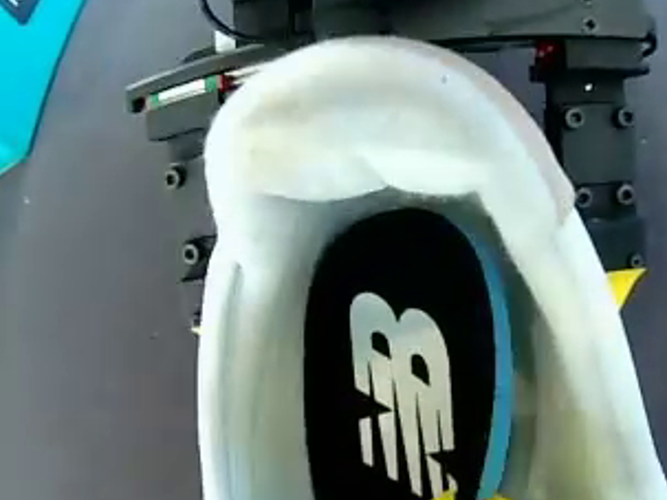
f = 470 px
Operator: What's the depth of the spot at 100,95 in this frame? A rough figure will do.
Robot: approximately 24 centimetres
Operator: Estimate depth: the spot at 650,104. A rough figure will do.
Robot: approximately 16 centimetres
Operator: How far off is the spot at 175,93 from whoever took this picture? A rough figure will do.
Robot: approximately 11 centimetres
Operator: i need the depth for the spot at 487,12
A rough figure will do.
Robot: approximately 9 centimetres
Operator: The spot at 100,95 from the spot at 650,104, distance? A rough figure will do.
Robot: approximately 28 centimetres
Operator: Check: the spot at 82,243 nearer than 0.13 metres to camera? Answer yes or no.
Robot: no
